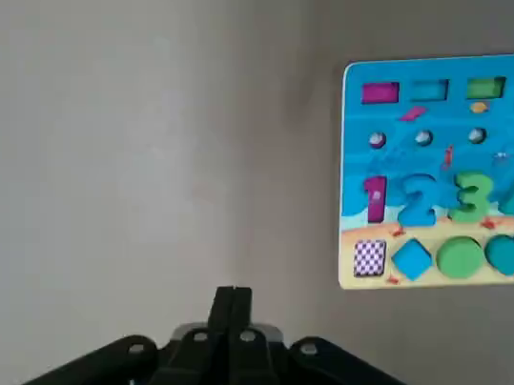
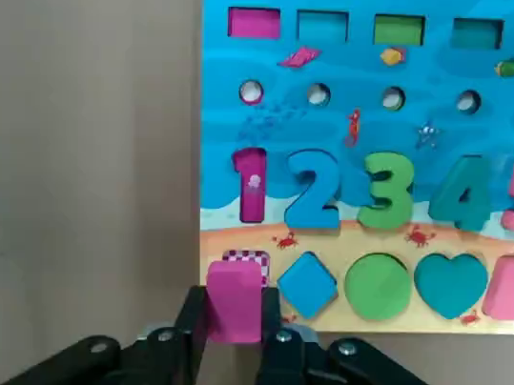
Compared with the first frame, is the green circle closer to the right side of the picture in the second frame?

no

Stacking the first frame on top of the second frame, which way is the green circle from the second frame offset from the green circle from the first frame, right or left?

left

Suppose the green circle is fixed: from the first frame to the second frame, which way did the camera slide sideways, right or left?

right

